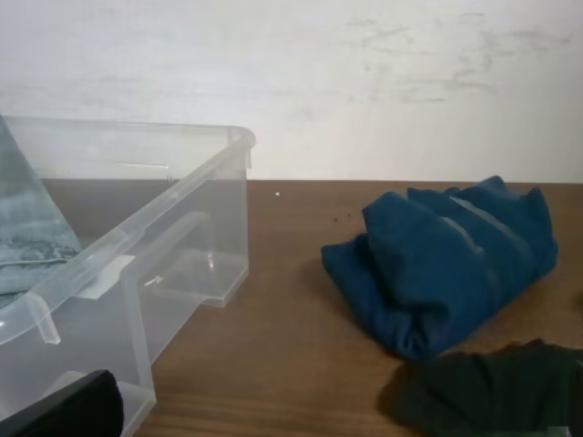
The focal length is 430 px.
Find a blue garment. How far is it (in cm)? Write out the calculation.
Location: (456, 245)
Endpoints: (407, 197), (491, 316)
Size in pixels = sqrt((491 - 407)^2 + (316 - 197)^2) = 146 px
Actual size ≈ 10.9 cm
Distance from the camera = focal length * actual size / size in pixels = 430 * 10.9 / 146 = 32.1 cm
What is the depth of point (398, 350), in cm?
31.3
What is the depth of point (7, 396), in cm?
19.9
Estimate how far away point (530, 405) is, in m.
0.248
